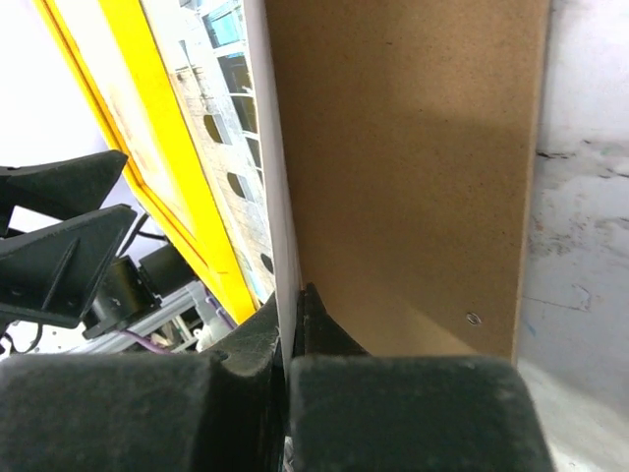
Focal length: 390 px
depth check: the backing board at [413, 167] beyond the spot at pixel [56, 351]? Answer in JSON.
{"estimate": false}
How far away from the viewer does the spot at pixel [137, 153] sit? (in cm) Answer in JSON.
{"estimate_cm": 49.4}
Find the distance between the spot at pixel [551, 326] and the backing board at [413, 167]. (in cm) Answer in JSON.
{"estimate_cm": 5.7}
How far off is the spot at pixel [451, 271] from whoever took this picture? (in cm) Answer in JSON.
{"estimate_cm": 11.9}
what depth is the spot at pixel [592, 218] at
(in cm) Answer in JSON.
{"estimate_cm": 7.9}
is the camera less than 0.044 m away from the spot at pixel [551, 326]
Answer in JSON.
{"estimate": false}
